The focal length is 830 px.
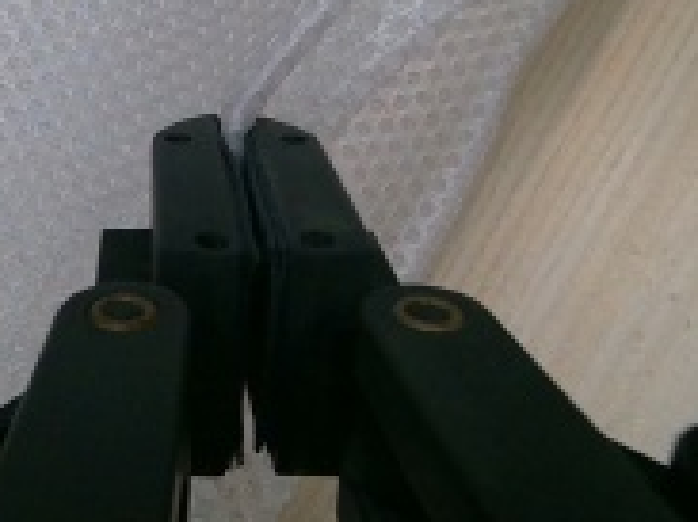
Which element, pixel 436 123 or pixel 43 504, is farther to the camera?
pixel 436 123

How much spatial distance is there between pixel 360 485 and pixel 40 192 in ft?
0.264

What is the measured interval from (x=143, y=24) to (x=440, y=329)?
0.301 feet

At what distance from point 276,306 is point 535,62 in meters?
0.092

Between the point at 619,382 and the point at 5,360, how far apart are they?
0.326 ft

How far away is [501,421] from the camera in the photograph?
0.066 m

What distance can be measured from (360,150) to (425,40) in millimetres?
20

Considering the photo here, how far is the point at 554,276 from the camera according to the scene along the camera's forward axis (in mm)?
149

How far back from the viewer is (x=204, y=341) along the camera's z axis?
82 mm

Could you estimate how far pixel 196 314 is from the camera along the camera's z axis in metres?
0.082

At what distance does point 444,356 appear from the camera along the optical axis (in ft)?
0.239

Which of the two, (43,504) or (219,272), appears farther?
(219,272)

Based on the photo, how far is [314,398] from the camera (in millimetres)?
86

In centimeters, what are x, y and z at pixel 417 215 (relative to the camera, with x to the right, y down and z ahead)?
(1.0, -0.7, 13.5)

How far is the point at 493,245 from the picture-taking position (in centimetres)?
14.8

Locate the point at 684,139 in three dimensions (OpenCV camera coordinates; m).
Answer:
(0.056, -0.022, 0.156)

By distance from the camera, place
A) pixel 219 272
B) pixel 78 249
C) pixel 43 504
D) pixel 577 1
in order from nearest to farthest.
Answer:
pixel 43 504
pixel 219 272
pixel 78 249
pixel 577 1

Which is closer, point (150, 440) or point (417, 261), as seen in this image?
point (150, 440)

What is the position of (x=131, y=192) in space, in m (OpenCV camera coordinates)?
(-0.036, -0.011, 0.135)

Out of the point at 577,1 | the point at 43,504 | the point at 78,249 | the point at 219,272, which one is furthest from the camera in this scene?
the point at 577,1

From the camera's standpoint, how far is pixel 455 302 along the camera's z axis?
8.1cm

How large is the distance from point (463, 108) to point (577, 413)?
0.079 m

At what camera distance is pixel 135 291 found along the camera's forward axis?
0.251 ft
